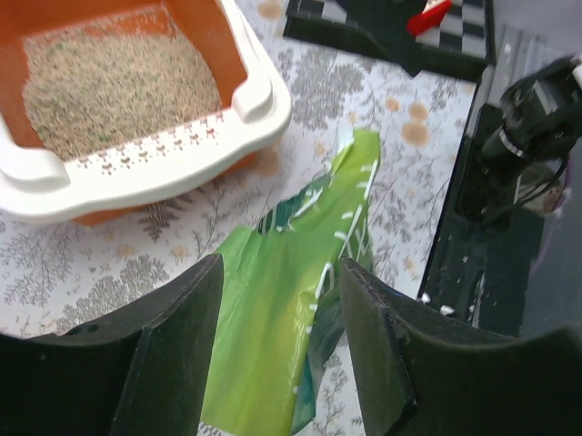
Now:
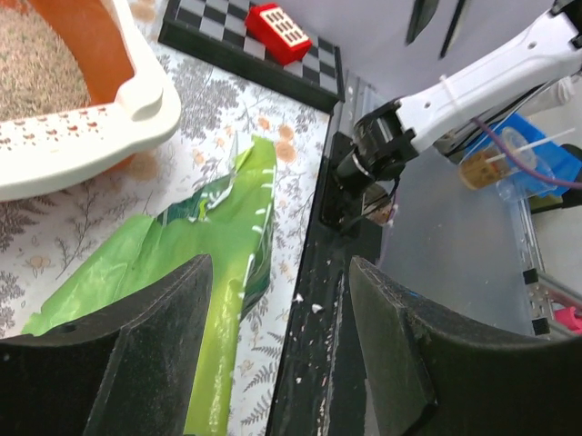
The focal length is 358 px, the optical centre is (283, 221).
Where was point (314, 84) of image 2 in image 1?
[453, 51]
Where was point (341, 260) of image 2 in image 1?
[482, 257]
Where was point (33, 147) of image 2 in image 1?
[163, 158]
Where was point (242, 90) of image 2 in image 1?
[368, 71]
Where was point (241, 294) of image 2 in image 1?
[313, 306]
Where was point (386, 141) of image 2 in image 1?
[547, 112]
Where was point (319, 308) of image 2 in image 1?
[450, 311]
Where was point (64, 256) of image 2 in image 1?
[198, 247]
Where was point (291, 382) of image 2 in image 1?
hidden
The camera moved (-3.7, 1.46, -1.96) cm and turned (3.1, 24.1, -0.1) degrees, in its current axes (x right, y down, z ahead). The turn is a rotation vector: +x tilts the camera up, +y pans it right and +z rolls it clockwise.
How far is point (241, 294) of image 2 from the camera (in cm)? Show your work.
Match in image 1: (313, 306)
Lens distortion: small
With the camera's turn undone = (313, 306) rotated by (-3.1, -24.1, 0.1) degrees = (157, 332)
Parallax in x = 157 - 241 = -84 px
Pixels from centre = 157 - 283 = -126 px
Depth = (focal length * move right - pixels from centre * move ahead) / parallax = (358 * (-3.7) - (-126) * (-1.96)) / (-84) = (-1324.6 - 246.96) / (-84) = -1571.56 / (-84) = 18.7 cm
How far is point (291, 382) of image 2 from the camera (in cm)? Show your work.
Match in image 1: hidden, so can't triangulate
Estimated depth: about 40.3 cm
